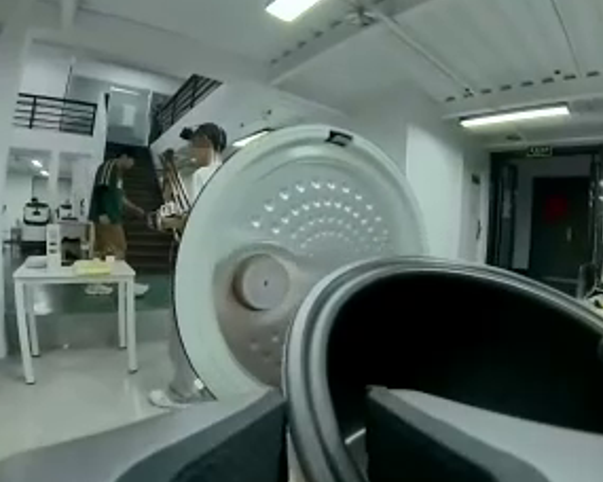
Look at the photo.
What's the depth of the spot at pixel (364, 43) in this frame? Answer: approximately 257.6cm
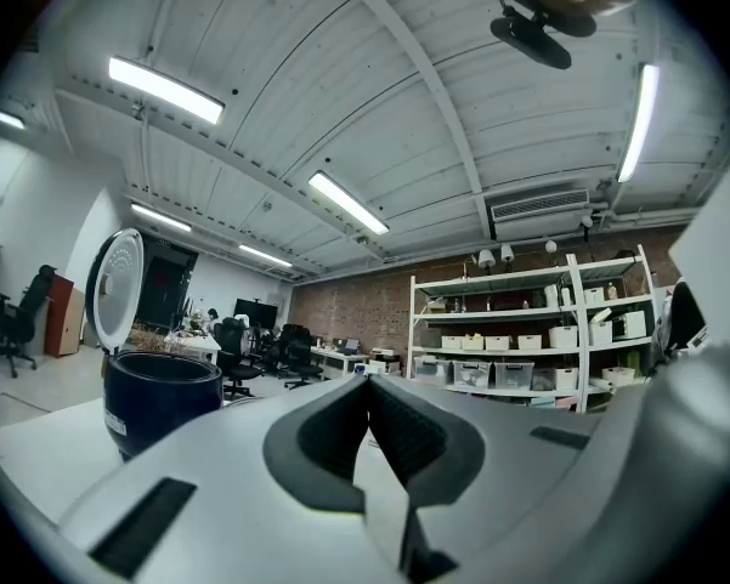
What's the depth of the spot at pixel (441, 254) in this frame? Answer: approximately 299.3cm
